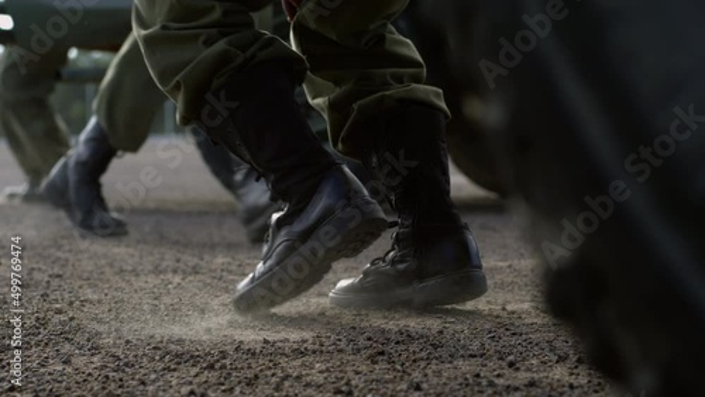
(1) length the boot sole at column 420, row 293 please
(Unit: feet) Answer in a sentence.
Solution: Along its longest axis, the boot sole at column 420, row 293 measures 0.9 ft.
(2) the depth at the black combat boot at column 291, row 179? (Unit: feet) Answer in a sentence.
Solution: The distance from the camera to the black combat boot at column 291, row 179 is 9.1 ft.
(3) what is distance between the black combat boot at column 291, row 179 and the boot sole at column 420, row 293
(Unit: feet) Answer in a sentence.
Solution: The distance from the black combat boot at column 291, row 179 to the boot sole at column 420, row 293 is 1.1 ft.
